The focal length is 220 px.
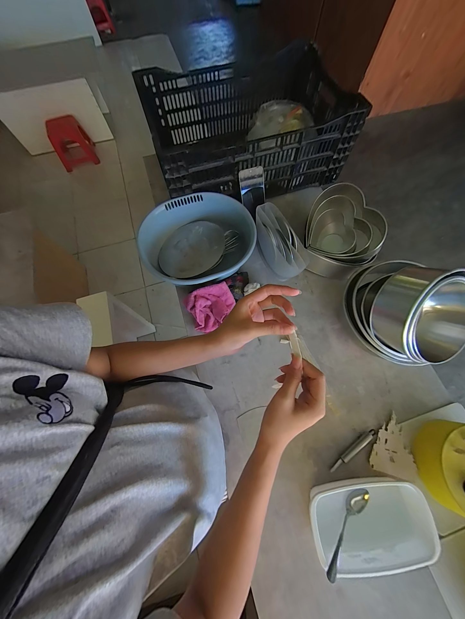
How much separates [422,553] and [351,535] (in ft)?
0.395

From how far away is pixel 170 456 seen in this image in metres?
0.282

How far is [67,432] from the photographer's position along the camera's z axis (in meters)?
0.189

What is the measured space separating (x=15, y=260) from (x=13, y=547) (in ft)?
3.983

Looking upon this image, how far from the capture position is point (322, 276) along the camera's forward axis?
65.8cm

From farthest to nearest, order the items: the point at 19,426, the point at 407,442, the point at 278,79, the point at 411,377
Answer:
the point at 278,79
the point at 411,377
the point at 407,442
the point at 19,426

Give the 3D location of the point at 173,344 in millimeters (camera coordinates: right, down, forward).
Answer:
(-89, 53, 331)

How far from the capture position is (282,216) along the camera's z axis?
2.031 feet

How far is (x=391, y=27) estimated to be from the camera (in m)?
1.509

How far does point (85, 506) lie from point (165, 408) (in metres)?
0.150

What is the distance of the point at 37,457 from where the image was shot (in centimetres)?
16.1

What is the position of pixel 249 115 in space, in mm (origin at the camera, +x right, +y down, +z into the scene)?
(68, -770, 862)

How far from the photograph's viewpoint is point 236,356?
0.592 m

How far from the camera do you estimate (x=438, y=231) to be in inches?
62.20

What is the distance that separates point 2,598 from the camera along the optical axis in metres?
0.120

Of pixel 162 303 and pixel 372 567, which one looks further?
pixel 162 303

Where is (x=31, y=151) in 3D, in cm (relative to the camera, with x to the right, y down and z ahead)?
(-165.8, -130.3, 179.7)

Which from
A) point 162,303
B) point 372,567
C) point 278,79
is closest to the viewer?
point 372,567

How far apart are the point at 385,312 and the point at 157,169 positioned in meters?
0.896

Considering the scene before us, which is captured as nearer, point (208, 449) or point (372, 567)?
point (208, 449)

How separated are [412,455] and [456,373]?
1040 mm

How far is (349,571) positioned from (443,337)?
1.558 ft

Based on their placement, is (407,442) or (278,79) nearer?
(407,442)
